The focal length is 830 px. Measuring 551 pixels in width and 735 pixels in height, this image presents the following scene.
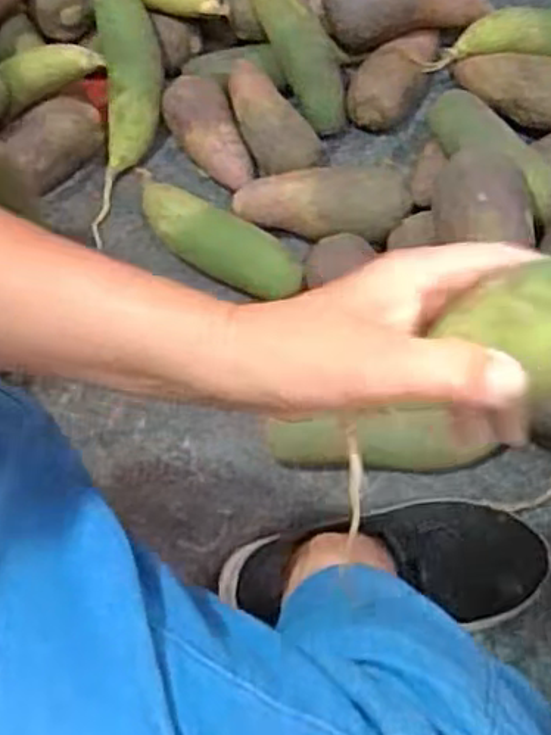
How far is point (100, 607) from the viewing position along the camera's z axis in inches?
12.25

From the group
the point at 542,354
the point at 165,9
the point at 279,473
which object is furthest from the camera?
the point at 165,9

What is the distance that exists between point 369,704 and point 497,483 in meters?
0.458

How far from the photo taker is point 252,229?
784 mm

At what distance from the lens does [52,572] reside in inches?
12.87

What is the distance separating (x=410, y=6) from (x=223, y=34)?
0.204 meters

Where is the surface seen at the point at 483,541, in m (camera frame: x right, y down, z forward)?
(0.160, 0.129, 0.644)

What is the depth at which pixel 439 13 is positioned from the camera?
2.718 ft

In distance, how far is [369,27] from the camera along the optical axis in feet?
2.728

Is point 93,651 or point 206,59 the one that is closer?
point 93,651

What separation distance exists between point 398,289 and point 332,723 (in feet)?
0.476

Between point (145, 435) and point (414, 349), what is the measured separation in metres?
0.499

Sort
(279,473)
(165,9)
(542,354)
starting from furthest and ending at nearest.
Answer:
(165,9)
(279,473)
(542,354)

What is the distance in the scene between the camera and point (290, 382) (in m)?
0.309

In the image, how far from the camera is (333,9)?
838mm

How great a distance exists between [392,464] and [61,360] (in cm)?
40.7

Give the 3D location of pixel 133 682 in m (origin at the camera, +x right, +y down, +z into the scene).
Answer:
(-0.041, 0.092, 0.278)

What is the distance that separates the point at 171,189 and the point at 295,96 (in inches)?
6.60

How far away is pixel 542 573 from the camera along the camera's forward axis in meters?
0.655

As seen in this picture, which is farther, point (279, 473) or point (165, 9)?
point (165, 9)

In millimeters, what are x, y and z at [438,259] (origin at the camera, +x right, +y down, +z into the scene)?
(63, -42, 316)

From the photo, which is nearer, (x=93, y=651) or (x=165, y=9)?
(x=93, y=651)

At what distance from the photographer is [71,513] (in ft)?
1.184
